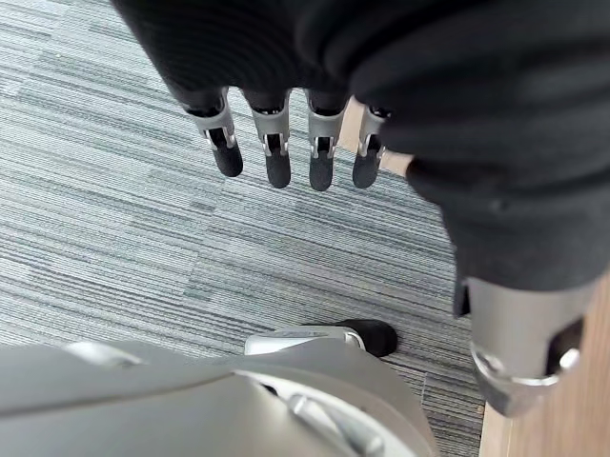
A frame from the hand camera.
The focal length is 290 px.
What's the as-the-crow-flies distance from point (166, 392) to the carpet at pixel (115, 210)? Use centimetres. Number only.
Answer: 60.5
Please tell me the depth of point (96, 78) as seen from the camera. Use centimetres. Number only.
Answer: 61.2
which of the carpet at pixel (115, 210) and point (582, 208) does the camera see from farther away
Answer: carpet at pixel (115, 210)
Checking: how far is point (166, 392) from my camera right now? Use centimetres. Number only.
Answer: 6.9
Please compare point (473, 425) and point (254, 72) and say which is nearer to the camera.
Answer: point (254, 72)
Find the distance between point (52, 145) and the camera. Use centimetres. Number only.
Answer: 57.4
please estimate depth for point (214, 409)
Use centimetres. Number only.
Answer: 7.0
